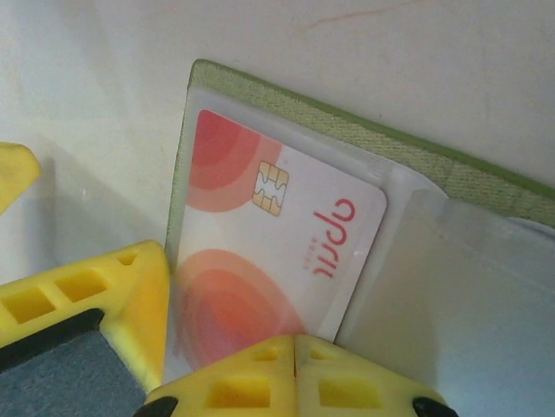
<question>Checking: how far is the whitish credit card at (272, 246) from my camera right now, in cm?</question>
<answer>10.2 centimeters</answer>
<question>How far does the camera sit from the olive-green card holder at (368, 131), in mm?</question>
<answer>79 millimeters</answer>
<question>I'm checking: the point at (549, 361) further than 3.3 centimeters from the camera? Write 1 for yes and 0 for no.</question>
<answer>1</answer>
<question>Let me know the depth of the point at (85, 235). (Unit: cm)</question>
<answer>17.4 centimeters</answer>
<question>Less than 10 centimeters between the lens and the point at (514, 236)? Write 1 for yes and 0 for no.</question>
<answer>1</answer>
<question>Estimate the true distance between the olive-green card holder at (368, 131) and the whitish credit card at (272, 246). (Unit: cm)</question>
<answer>4.0 centimeters</answer>
